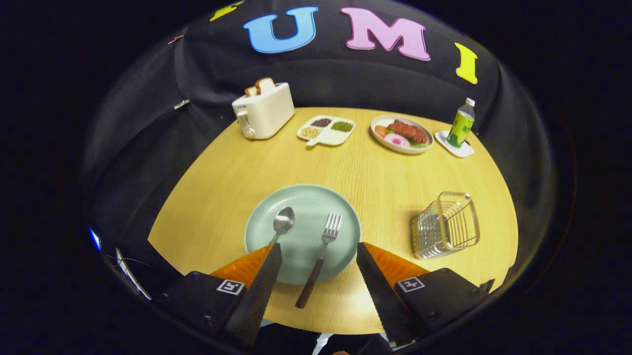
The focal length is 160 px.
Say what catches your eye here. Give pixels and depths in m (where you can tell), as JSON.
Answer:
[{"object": "white toaster", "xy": [263, 110], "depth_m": 0.420}, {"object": "fork", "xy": [324, 249], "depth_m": 0.249}, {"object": "wire cutlery holder", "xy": [447, 227]}, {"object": "green bottle", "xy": [462, 123]}, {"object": "metal spoon", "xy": [283, 220], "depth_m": 0.288}, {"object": "pale green plate", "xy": [306, 202], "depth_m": 0.319}]

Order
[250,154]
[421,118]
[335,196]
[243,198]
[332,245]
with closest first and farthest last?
1. [332,245]
2. [335,196]
3. [243,198]
4. [250,154]
5. [421,118]

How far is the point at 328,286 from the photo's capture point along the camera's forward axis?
0.207m

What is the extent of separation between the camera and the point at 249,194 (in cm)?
35.5

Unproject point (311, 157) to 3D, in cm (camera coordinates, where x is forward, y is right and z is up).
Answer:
(42.0, -2.1, 8.2)

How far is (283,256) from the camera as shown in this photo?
0.249 meters

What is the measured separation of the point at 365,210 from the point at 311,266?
15.5cm

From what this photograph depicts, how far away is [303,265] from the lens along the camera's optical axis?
23.5cm

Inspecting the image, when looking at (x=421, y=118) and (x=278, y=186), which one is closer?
(x=278, y=186)

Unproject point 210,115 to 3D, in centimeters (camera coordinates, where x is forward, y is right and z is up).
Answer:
(75.3, -68.6, 49.7)

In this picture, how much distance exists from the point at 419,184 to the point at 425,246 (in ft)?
0.596

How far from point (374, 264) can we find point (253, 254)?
0.323ft

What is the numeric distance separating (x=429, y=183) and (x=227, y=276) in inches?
16.14

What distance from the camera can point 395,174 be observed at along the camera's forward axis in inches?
13.80

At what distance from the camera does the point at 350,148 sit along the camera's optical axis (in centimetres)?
43.0

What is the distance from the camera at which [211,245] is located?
0.267 m

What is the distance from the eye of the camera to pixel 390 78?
1.622 ft

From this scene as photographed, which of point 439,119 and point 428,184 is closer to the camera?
point 428,184
